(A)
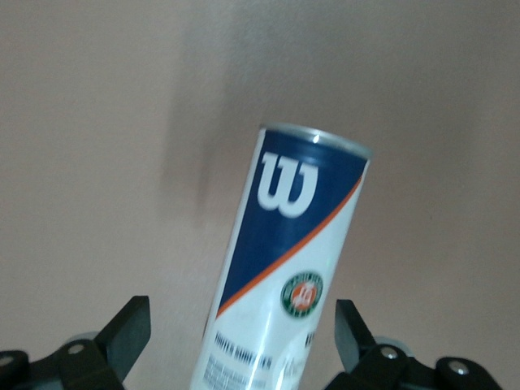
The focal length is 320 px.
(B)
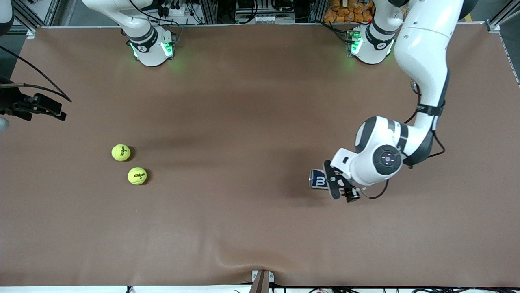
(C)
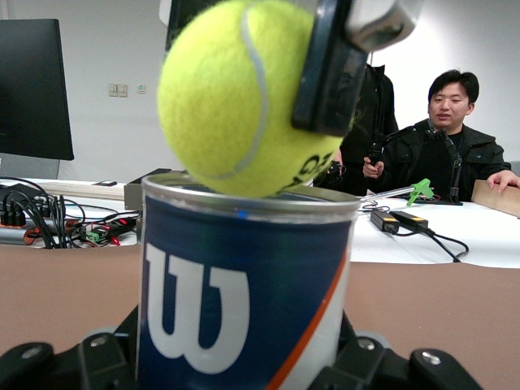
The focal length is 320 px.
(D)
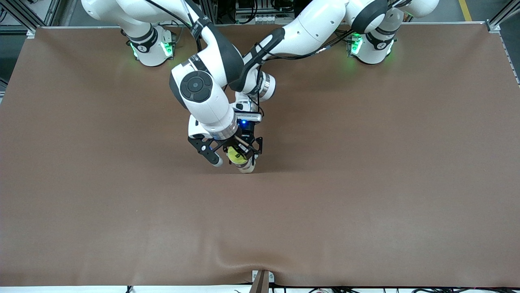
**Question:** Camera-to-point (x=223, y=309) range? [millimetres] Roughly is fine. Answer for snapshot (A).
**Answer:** The depth is 197mm.

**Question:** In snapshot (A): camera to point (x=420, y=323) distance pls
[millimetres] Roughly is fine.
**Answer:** I'd say 270mm.

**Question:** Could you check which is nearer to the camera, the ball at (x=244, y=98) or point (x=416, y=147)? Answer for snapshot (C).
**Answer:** The ball at (x=244, y=98) is the nearer one.

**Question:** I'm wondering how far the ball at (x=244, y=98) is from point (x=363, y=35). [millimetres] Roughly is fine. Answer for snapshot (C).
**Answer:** It's about 32mm.

